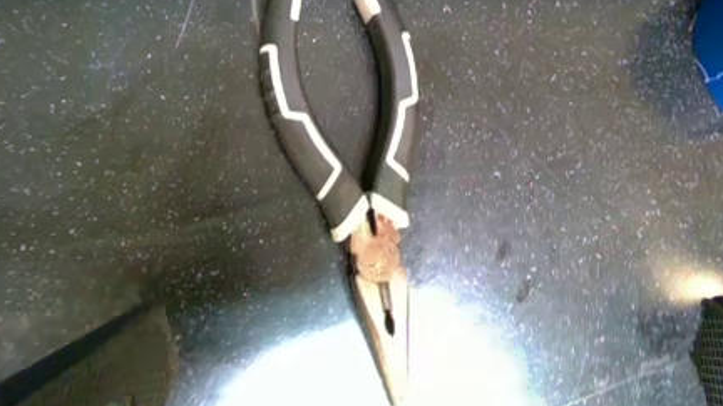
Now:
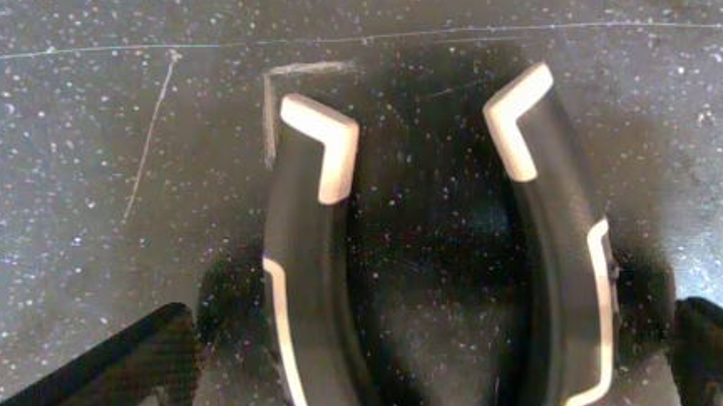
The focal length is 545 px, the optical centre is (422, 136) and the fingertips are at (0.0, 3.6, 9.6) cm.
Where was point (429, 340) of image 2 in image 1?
[333, 108]
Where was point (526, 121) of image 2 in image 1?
out of view
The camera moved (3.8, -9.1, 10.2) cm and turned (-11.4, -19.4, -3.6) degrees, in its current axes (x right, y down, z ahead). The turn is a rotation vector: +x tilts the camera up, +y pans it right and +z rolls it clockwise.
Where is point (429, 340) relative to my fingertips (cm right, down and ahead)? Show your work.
Same point in image 1: (333, 108)
Lens distortion: small
Without the rotation = (333, 108) rotated by (11.4, 19.4, 3.6) degrees = (526, -4)
Disparity in y = -4 - 340 = -344 px
Pixels from centre = -4 - 136 = -140 px
Depth = (focal length * move down - pixels from centre * move ahead) / disparity = (545 * (-9.1) - (-140) * 10.2) / (-344) = (-4959.5 - (-1428)) / (-344) = -3531.5 / (-344) = 10.3 cm
Right of the camera = (x - centre x) * depth / focal length = (429 - 422) * 10.3 / 545 = 0.1 cm
Down from the camera = (y - centre y) * depth / focal length = (340 - 136) * 10.3 / 545 = 3.9 cm
From the fingertips = (right, down, depth) - fingertips = (0.1, 3.9, 10.3) - (0.0, 3.6, 9.6) = (0.1, 0.3, 0.7) cm
Would the fingertips close on that exact spot? yes
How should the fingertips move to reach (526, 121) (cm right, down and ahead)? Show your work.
Same point in image 1: out of view, so can't triangulate
Depth ~ 8.3 cm
Right of the camera = (x - centre x) * depth / focal length = (526 - 422) * 8.3 / 545 = 1.6 cm
Down from the camera = (y - centre y) * depth / focal length = (121 - 136) * 8.3 / 545 = -0.2 cm
From the fingertips = (right, down, depth) - fingertips = (1.6, -0.2, 8.3) - (0.0, 3.6, 9.6) = (1.6, -3.8, -1.3) cm
Would the fingertips close on that exact spot? no
